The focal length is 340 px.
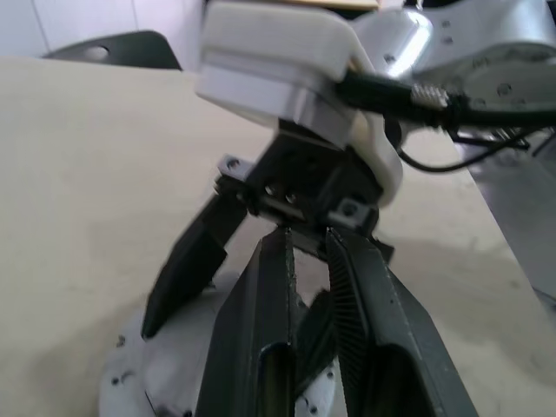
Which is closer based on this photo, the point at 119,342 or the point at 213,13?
the point at 213,13

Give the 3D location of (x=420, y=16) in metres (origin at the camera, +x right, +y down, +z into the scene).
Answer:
(0.075, -0.101, 0.174)

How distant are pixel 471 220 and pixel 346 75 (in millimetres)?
257

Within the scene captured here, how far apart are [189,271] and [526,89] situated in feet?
0.62

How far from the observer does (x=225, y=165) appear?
16.0cm

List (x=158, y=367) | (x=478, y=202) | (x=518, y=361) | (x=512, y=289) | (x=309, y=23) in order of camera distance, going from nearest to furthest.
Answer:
(x=309, y=23), (x=158, y=367), (x=518, y=361), (x=512, y=289), (x=478, y=202)

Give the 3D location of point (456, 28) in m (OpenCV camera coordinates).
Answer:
(0.090, -0.091, 0.168)

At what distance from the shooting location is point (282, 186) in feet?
0.44

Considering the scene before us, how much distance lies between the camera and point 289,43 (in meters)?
0.09

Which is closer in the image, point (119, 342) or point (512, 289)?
point (119, 342)

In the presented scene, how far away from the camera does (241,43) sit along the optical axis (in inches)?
3.80

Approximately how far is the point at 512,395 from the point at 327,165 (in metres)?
0.16

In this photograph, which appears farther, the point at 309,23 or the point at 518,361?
the point at 518,361

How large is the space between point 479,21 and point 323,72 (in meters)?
0.13

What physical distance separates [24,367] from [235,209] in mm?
134

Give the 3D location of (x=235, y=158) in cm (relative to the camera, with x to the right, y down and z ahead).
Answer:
(-1.9, -2.4, 16.2)

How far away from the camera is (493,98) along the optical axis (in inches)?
6.78

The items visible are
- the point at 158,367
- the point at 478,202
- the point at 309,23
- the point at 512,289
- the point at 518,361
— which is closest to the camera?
the point at 309,23

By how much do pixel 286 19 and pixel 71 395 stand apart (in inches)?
7.41

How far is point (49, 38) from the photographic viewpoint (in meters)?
0.74

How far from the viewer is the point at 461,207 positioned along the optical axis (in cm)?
30.7

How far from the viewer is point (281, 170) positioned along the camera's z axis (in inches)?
5.43

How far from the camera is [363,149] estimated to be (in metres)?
0.13
